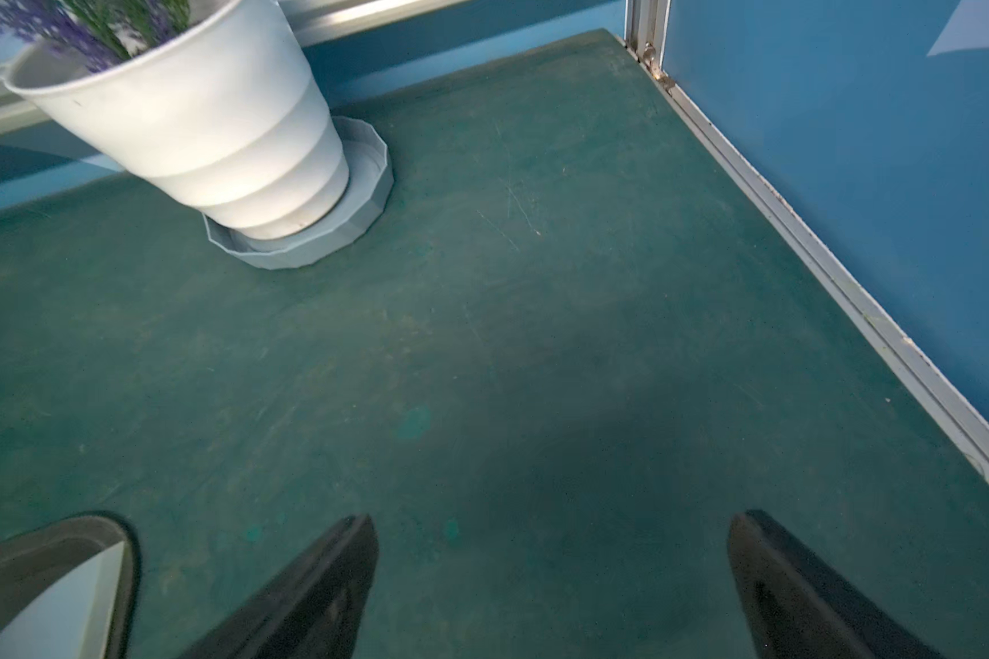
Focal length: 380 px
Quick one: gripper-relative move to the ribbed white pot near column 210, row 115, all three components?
17.6 cm left, 9.4 cm up, 16.0 cm forward.
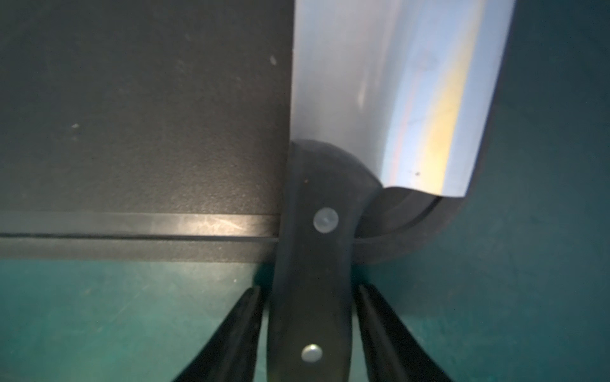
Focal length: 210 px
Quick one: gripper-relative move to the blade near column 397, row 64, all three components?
2.5 cm right, 9.0 cm up, 1.7 cm forward.
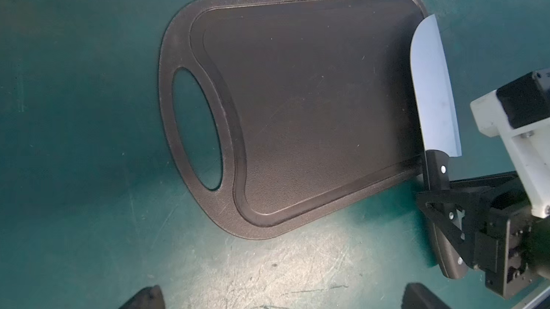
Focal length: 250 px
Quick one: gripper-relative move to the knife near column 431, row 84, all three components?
16.0 cm right, 1.7 cm up, 20.7 cm forward.
